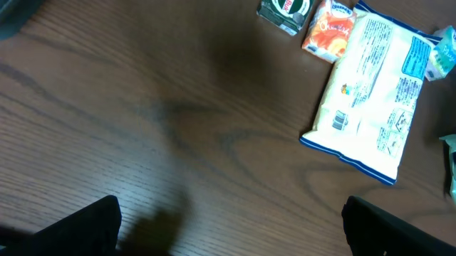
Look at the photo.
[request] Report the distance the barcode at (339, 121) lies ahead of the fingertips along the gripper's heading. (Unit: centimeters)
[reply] 19.8 centimeters
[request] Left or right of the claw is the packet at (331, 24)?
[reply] right
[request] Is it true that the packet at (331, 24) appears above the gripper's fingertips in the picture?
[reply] yes
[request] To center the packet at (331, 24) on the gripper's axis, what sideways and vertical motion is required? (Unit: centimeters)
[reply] right 13.4 centimeters and up 6.3 centimeters
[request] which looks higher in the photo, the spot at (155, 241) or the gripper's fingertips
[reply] the gripper's fingertips
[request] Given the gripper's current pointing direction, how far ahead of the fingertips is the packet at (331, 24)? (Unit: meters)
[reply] 0.260 meters
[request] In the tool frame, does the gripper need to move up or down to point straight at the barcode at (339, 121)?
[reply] down
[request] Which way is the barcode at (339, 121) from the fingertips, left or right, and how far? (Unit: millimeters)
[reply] right 141 millimeters
